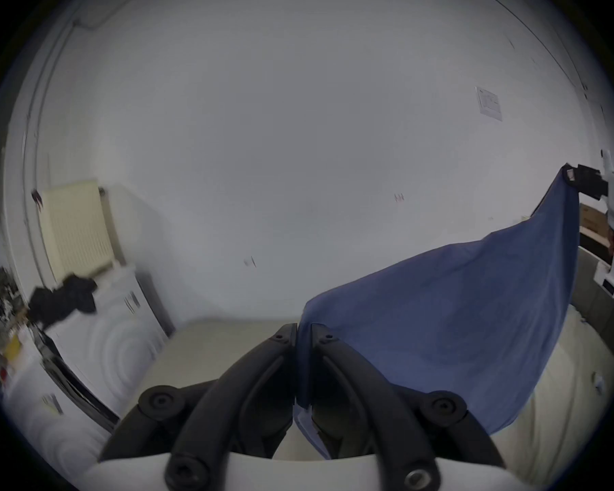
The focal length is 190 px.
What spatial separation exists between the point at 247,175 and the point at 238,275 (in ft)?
1.42

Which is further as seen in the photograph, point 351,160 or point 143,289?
point 143,289

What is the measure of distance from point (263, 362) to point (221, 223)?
775 mm

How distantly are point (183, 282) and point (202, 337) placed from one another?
31.0cm

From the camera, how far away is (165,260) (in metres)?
0.81

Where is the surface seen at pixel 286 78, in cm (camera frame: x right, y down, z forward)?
(-7.9, -64.3, 55.6)

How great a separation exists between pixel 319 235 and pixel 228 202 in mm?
388

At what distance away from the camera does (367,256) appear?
783 millimetres

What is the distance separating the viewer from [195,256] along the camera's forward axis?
80.1cm

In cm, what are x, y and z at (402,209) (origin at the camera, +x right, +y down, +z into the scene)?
(38.8, -14.9, 72.0)

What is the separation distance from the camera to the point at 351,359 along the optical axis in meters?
0.07

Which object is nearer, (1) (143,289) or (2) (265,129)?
(2) (265,129)

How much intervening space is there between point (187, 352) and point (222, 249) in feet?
1.56

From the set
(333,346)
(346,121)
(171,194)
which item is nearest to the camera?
(333,346)

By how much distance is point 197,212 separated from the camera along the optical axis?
73.6 cm

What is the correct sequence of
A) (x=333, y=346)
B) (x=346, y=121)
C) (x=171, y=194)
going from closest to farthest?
(x=333, y=346) < (x=346, y=121) < (x=171, y=194)

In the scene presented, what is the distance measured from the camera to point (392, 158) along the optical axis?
2.158 ft

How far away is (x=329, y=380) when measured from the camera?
2.73 inches

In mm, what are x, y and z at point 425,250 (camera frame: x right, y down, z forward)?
(536, 23, 772)

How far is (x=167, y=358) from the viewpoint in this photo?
0.58m

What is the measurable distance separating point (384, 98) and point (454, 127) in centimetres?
35.9

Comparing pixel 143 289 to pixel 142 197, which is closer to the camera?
pixel 142 197

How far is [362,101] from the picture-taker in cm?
58.6
